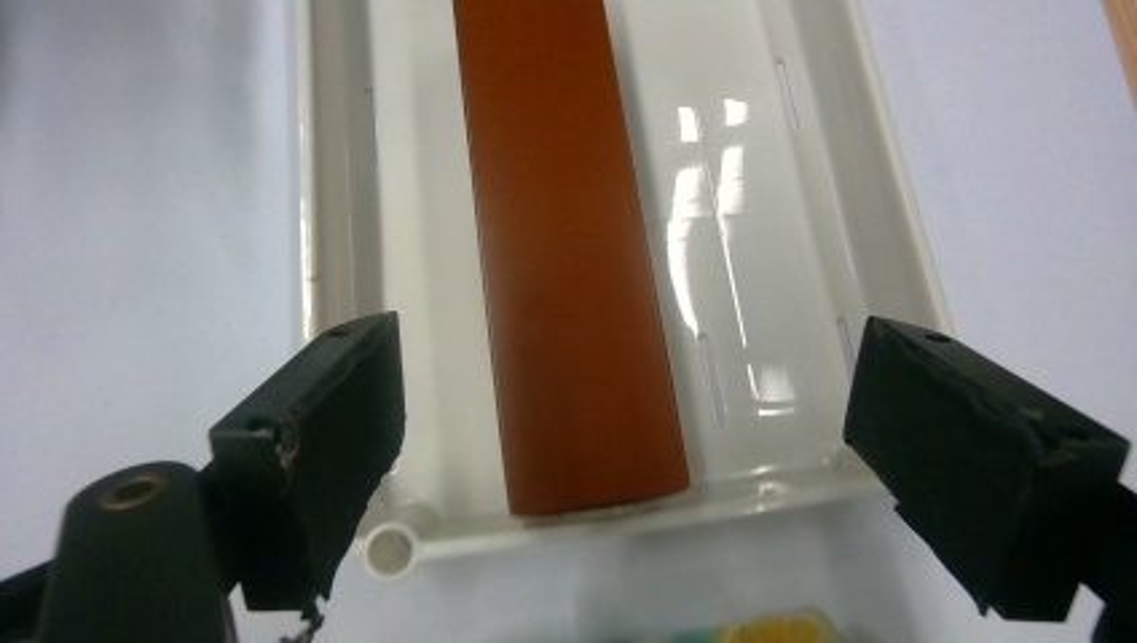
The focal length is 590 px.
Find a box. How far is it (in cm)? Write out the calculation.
Location: (564, 253)
Edges: (480, 260), (648, 241)
Apparent size = √((648 - 480)² + (260 - 241)²) = 169 px
Real size ≈ 4.8 cm
Distance = focal length × real size / apparent size = 590 × 4.8 / 169 = 16.8 cm
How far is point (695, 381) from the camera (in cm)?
21.6
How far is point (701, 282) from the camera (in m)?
0.23
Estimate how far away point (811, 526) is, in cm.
21.1
